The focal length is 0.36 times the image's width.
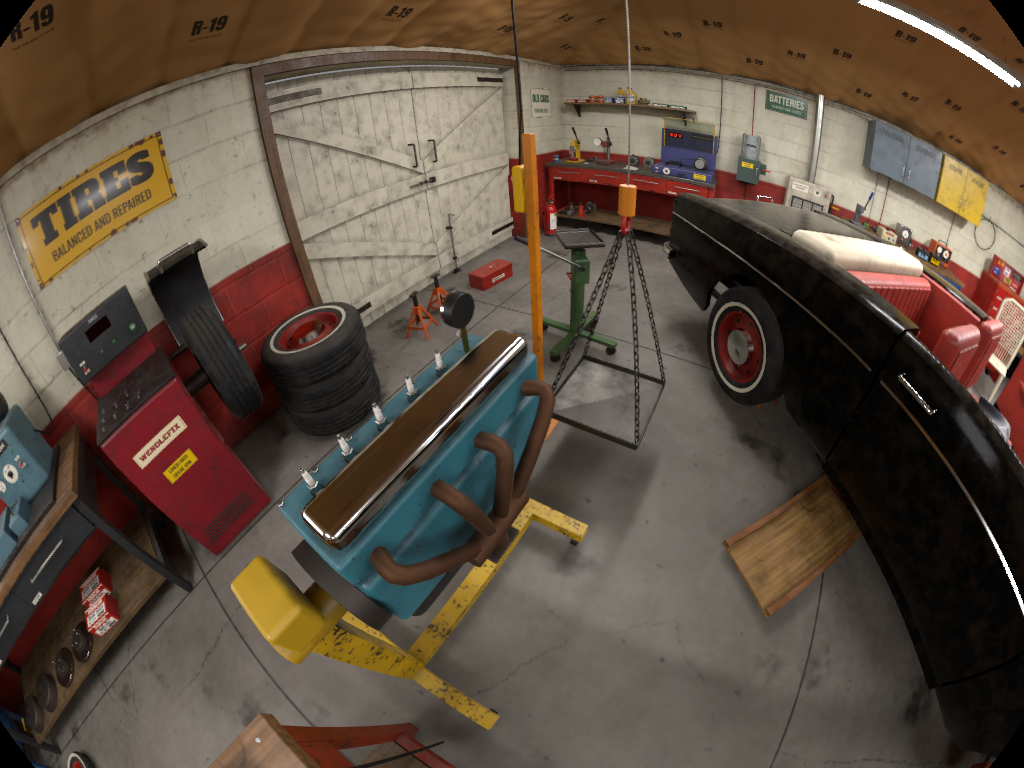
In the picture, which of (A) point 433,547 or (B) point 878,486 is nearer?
(A) point 433,547

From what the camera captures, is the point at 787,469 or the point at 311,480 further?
the point at 787,469

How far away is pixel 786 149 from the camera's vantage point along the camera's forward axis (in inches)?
106.46

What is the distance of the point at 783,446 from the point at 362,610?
7.055 feet

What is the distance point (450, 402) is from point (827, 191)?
4575mm

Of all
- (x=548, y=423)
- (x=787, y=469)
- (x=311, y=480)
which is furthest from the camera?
(x=787, y=469)

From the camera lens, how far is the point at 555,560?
1404 millimetres

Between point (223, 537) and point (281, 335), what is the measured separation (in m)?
1.183

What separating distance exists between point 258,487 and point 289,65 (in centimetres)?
242.0

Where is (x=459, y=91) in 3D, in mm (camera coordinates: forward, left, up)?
(2679, 492, 2741)

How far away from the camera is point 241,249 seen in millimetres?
1639

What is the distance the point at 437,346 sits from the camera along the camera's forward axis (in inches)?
102.72

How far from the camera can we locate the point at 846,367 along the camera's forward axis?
0.964m

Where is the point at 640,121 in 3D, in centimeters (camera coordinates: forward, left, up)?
(348.3, -155.0, 316.6)

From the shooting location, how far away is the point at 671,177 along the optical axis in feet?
10.618

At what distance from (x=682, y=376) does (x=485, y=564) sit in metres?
1.667

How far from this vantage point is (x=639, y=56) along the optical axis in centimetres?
279.9

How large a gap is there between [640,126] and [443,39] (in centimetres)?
263.8

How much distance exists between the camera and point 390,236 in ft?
9.112

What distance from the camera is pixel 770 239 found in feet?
4.206

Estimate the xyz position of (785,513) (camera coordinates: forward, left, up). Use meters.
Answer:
(1.332, -1.289, -0.610)

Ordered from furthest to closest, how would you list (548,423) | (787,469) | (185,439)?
(787,469) > (185,439) > (548,423)
